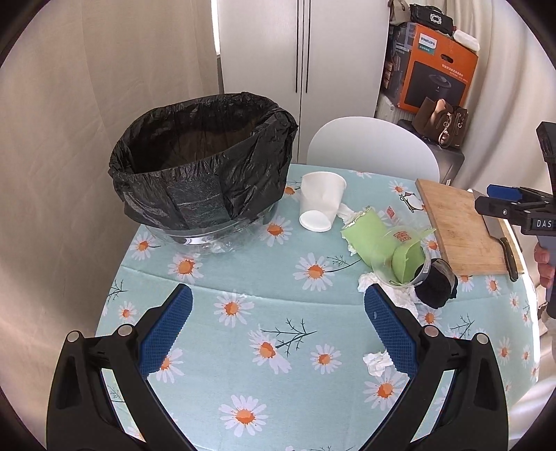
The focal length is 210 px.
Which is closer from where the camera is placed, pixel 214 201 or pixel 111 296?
pixel 214 201

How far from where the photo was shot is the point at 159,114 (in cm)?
28.6

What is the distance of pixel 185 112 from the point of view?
0.316 m

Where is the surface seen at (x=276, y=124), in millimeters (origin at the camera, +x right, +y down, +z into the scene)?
(-1, -107, 208)

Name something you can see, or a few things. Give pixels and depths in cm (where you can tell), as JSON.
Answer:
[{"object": "black bag", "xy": [205, 162], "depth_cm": 17.0}, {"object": "cleaver", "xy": [499, 236]}]

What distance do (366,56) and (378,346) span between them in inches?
54.38

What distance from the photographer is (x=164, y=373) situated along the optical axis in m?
0.210

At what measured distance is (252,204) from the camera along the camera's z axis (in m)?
0.226

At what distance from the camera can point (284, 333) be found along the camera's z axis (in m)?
0.255

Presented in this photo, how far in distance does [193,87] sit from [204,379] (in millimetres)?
1047

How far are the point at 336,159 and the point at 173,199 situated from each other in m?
0.473

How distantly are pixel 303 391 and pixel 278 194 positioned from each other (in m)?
0.244

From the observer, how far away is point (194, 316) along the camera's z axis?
0.266m

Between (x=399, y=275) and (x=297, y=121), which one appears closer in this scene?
(x=399, y=275)

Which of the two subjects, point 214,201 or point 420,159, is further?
point 420,159

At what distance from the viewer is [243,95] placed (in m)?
0.300

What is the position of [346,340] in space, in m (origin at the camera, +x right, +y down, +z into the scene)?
(0.091, 0.152, 0.246)

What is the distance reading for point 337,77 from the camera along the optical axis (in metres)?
1.027
